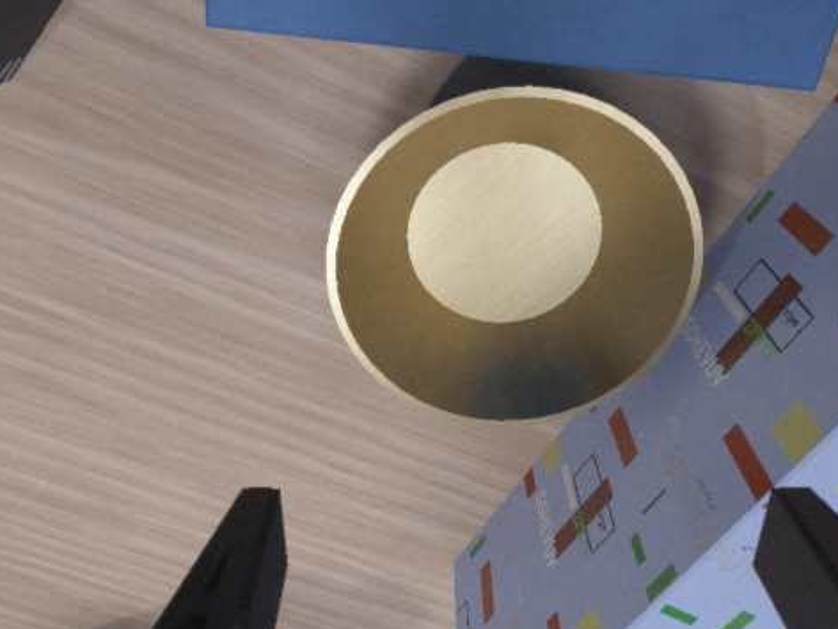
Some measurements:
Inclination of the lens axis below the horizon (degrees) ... 61
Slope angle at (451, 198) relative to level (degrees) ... 0
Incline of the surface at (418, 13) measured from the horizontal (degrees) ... 0
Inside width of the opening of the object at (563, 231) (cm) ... 9.2
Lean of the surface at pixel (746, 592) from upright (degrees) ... 90
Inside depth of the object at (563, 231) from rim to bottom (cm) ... 2.5
